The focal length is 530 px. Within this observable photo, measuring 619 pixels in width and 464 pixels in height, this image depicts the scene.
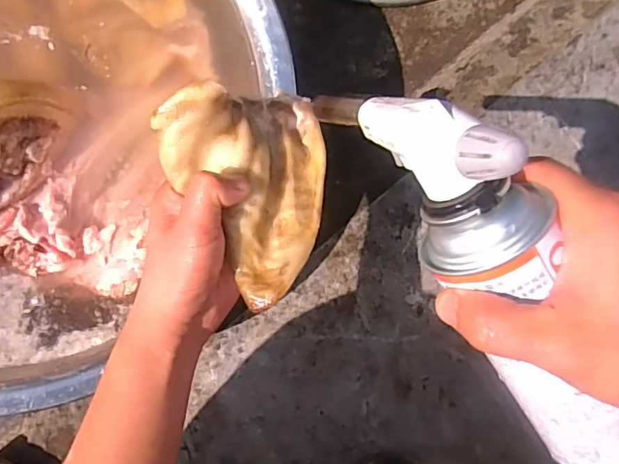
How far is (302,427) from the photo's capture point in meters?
0.607

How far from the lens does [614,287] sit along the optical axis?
0.233m

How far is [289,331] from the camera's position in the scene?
1.959 feet

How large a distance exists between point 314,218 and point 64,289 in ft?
0.846

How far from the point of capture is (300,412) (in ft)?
1.988

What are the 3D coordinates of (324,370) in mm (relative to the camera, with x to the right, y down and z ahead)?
(14, 154, 610)

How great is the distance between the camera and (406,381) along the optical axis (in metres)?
0.635

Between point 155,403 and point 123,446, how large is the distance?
28mm

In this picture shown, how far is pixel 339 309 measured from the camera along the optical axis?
0.611m

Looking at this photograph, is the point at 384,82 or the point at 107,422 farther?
the point at 384,82

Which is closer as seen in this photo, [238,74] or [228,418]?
[238,74]

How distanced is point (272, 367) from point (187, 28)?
0.366 meters

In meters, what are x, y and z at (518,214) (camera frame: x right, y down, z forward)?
(0.095, -0.008, 0.253)

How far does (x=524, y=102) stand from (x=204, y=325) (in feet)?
1.642

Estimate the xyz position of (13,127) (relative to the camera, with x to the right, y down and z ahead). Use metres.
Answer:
(-0.252, -0.089, 0.432)

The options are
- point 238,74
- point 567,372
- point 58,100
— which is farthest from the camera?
point 238,74

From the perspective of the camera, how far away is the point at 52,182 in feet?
1.502

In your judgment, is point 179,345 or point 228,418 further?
point 228,418

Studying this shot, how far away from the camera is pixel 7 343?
0.449 m

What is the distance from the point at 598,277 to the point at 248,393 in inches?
16.92

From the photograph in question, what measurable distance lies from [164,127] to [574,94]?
1.834 ft

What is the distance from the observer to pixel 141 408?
1.035 feet

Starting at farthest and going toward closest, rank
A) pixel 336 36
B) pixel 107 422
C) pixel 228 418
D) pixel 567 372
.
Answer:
1. pixel 336 36
2. pixel 228 418
3. pixel 107 422
4. pixel 567 372
